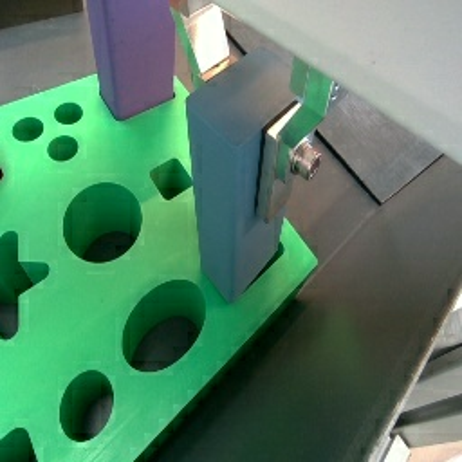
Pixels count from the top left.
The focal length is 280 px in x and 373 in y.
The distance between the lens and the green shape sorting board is 17 cm.
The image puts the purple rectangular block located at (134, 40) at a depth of 21 cm.
